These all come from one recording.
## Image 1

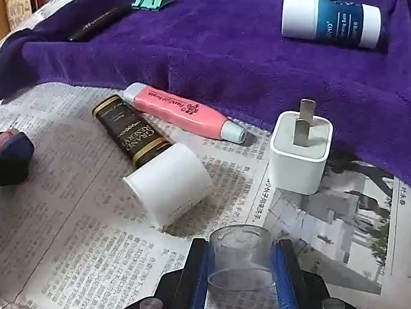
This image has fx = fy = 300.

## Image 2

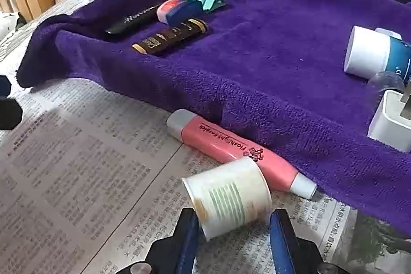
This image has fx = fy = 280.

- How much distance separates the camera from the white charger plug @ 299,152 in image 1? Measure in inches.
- 5.0 inches.
